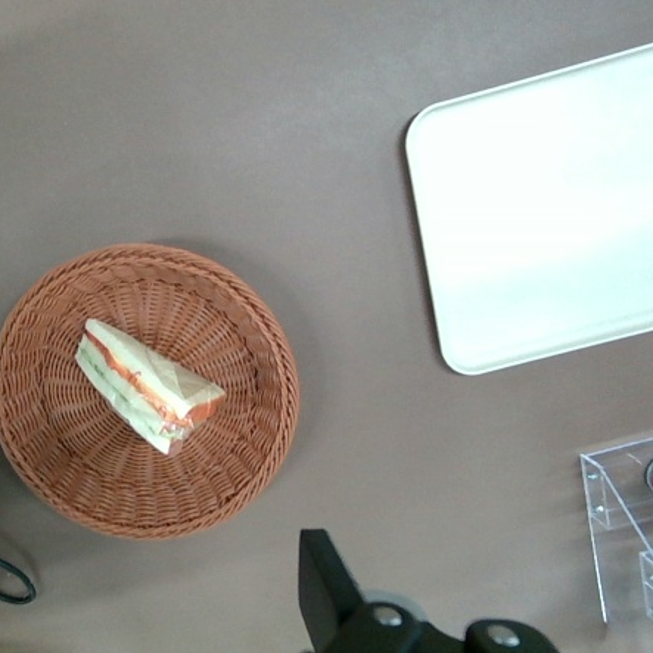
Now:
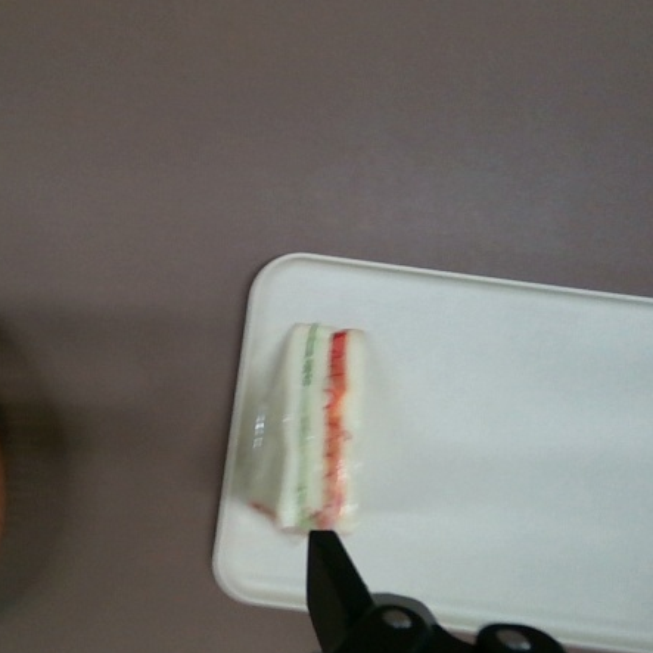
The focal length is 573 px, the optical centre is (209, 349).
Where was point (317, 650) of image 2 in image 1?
on the gripper
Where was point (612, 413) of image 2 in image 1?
out of view
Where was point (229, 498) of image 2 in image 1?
[436, 306]
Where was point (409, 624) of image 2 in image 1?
on the gripper
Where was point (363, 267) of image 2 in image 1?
[477, 98]
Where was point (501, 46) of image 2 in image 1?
out of view
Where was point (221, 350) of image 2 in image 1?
[395, 201]
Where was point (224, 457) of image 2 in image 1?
[423, 278]
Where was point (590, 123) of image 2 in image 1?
out of view
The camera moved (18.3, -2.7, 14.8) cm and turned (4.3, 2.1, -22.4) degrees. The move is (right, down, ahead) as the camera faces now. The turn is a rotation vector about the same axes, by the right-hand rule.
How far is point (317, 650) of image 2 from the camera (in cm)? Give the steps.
In image 1: it moves with the camera, so can't triangulate
Depth by eye ≈ 44.9 cm
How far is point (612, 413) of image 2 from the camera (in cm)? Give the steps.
In image 1: out of view, so can't triangulate
Depth by eye ≈ 40.9 cm
